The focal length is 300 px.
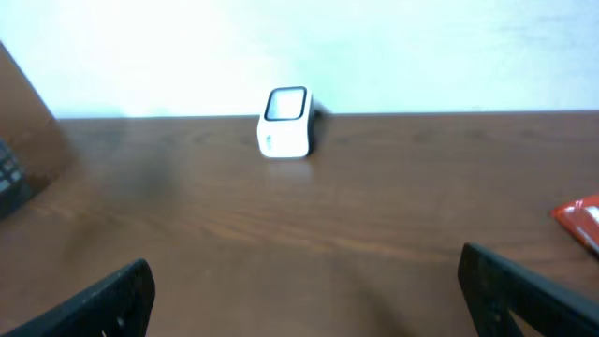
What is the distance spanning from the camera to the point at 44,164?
2.237 ft

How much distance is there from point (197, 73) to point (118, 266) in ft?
1.447

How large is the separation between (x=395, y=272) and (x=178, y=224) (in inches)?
12.18

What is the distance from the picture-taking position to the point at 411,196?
0.416 meters

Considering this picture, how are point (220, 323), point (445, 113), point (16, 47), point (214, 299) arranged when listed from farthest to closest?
point (16, 47), point (445, 113), point (214, 299), point (220, 323)

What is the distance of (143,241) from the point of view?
43.3 cm

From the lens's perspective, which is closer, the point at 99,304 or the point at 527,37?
the point at 99,304

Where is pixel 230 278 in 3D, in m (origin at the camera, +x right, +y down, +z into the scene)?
(-0.078, 0.132, 0.358)

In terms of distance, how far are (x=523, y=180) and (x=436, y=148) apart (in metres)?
0.127

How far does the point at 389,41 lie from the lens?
52.3cm

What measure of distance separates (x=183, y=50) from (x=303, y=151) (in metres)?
0.370

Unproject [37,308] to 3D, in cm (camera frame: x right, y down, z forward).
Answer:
(-31.8, 17.3, 36.9)

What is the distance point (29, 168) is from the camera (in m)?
0.681

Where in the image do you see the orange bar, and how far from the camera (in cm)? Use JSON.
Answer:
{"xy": [583, 217], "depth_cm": 31.3}

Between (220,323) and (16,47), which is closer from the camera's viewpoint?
(220,323)

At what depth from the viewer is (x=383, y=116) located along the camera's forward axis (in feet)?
1.973

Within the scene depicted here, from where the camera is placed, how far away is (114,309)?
3.00 inches

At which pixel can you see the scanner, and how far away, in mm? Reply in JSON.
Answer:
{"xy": [284, 122], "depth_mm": 502}

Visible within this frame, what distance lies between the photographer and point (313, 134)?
58.0 centimetres
